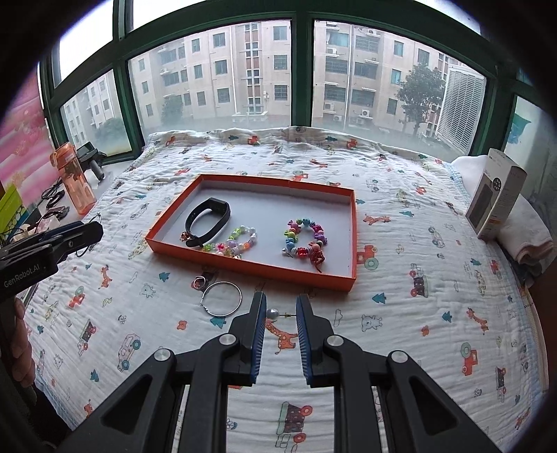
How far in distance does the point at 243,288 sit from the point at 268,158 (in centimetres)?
35.3

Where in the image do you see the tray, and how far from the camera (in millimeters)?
(251, 266), 251 millimeters

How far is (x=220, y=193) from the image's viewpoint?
1.311 feet

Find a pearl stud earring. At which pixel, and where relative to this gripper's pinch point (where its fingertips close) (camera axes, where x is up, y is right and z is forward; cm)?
[272,313], offset (-4.5, -0.9, 10.4)

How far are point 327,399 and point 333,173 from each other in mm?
424

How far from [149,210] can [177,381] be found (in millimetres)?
406

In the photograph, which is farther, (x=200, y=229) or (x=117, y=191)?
(x=117, y=191)

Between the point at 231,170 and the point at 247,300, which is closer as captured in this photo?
the point at 247,300

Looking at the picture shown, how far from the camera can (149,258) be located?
290 millimetres

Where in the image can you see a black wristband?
(208, 220)

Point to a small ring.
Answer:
(199, 281)

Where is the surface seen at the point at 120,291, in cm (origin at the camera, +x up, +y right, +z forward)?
(-7.4, -23.4, 24.5)

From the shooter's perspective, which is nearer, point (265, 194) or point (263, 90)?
point (265, 194)

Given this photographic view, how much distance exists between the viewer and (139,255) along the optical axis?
0.294 metres

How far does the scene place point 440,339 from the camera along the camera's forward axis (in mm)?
187

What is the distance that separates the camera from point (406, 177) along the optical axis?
1.442ft

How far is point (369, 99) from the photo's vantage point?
0.461 metres

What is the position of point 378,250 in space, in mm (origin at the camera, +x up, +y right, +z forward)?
(-14, 146, 294)

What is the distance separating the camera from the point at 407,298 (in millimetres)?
236

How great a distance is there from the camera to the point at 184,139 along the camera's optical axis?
0.569 m

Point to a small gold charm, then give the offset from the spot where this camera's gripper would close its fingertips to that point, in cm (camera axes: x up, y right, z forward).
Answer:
[183,236], offset (4.4, -15.4, 18.8)

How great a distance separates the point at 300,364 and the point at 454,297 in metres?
0.237

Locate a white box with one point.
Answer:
(496, 199)
